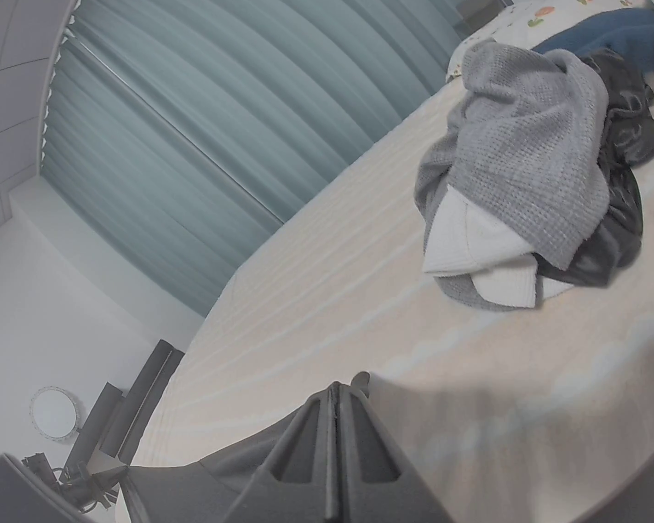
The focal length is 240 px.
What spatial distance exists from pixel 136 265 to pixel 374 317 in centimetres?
276.7

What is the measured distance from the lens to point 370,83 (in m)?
1.128

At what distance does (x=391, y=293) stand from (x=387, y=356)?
0.080 metres

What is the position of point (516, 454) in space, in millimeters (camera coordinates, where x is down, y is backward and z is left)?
(107, -87, -106)

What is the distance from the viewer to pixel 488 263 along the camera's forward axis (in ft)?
0.437

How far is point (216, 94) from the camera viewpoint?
122.6 centimetres

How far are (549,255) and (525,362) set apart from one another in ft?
0.244

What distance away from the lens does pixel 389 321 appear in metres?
0.240

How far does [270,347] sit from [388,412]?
0.285 meters

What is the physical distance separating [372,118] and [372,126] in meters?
0.045

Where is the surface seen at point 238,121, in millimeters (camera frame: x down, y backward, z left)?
(-878, -1321, 555)

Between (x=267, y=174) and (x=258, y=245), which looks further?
(x=258, y=245)

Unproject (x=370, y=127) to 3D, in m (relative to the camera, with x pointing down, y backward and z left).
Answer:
(-0.774, -1.257, -0.246)

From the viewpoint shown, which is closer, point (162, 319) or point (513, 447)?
point (513, 447)

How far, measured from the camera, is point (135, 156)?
4.730 feet

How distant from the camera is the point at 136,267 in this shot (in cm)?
211.7

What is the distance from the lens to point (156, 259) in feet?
6.758

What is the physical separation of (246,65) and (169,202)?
1.174 metres

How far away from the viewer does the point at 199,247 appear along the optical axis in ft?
6.297

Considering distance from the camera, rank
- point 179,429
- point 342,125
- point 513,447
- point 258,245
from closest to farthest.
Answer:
1. point 513,447
2. point 179,429
3. point 342,125
4. point 258,245

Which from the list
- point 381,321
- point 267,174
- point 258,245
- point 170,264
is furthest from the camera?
point 170,264

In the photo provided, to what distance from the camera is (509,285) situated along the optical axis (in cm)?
13.4

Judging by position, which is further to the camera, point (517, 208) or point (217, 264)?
point (217, 264)
